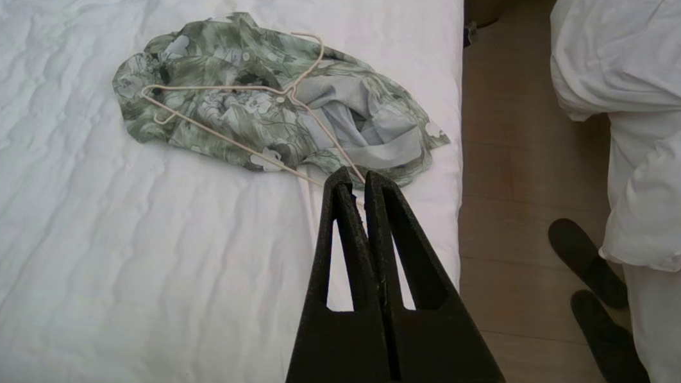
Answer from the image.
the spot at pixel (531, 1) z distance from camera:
170.7 cm
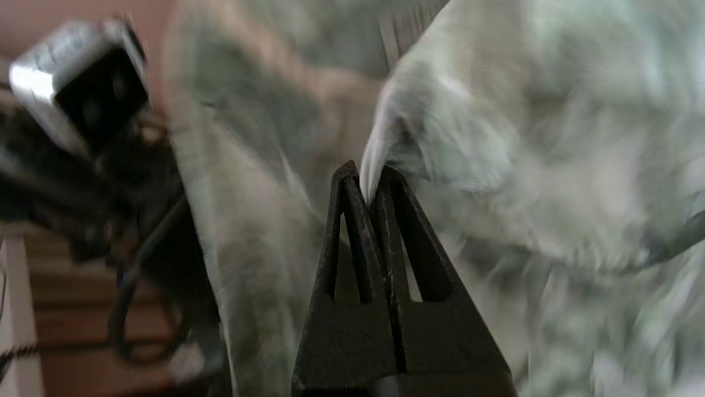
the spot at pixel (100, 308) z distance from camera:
174.6 cm
